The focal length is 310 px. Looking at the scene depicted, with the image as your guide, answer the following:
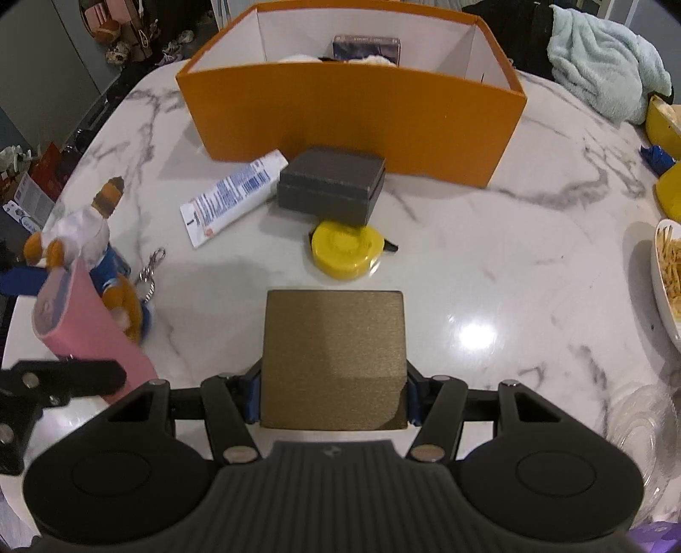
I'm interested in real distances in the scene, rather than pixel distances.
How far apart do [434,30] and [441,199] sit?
0.242 metres

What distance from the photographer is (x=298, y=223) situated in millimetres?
275

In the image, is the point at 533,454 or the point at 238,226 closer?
the point at 533,454

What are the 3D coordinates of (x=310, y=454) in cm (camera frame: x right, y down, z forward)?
(-0.4, 3.3, 5.6)

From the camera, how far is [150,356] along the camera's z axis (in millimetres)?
225

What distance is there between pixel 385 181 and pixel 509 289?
0.151 metres

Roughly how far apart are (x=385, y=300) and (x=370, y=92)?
176mm

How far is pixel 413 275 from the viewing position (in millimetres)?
247

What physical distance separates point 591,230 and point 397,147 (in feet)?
0.748

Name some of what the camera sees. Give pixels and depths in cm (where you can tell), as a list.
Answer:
- light blue towel [605,60]
- pouch [90,336]
- dark grey case [332,185]: 22.7 cm
- toothpaste tube [234,196]: 27.1 cm
- open orange box [353,102]: 22.2 cm
- yellow tape measure [345,249]: 24.5 cm

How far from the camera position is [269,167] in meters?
0.271

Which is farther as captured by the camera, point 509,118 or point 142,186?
point 142,186

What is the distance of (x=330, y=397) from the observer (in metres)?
0.107

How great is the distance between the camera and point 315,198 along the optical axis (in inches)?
9.25

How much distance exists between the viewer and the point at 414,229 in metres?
0.266

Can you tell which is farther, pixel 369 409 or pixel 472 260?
pixel 472 260

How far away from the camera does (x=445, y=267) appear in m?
0.248

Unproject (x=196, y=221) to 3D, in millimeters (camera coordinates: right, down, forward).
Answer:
(-125, -61, 274)
